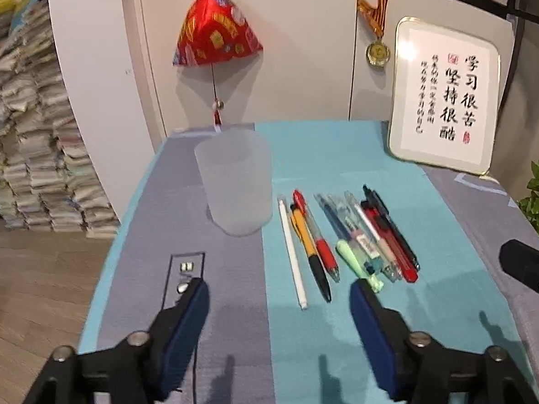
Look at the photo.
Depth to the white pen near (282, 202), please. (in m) 0.346 m or so.
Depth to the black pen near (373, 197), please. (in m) 0.344 m or so.
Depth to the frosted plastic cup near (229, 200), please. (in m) 0.276 m or so.
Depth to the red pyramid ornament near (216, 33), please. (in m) 0.444 m or so.
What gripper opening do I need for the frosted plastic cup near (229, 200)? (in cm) About 7.0 cm, judging by the image.
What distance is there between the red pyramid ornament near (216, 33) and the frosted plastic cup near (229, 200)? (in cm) 37.8 cm
